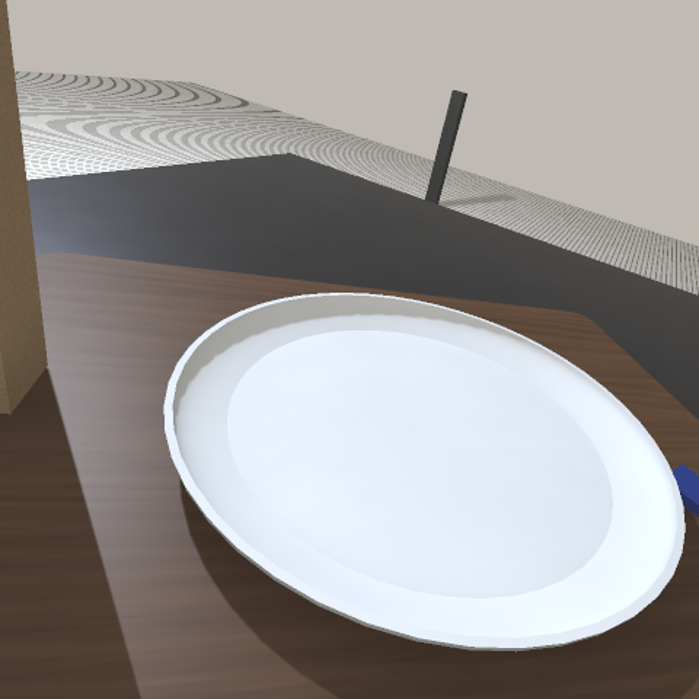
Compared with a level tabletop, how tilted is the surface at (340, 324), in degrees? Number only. 17
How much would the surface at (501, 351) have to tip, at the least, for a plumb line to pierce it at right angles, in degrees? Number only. 22
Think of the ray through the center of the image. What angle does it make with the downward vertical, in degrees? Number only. 60
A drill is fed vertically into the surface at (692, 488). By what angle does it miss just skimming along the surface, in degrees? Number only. 90
